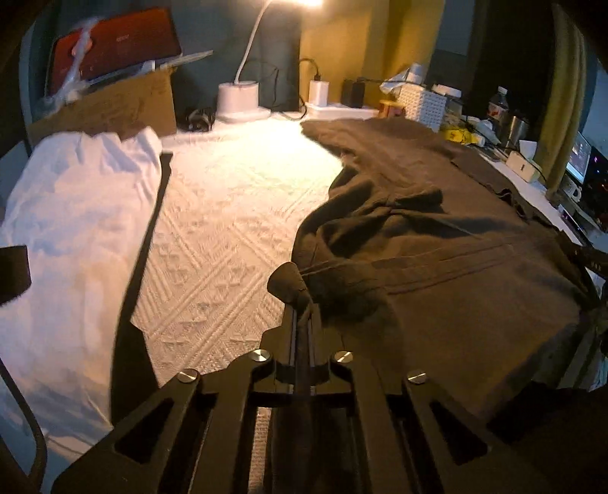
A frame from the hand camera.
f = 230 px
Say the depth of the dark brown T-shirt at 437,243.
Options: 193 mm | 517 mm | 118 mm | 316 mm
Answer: 193 mm
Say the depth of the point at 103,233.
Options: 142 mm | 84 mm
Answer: 142 mm
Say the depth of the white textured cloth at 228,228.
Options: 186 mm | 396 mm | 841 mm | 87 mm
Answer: 186 mm
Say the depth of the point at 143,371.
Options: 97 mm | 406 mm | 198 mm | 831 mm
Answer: 97 mm
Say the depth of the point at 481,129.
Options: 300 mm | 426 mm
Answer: 426 mm
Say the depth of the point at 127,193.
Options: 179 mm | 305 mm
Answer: 179 mm
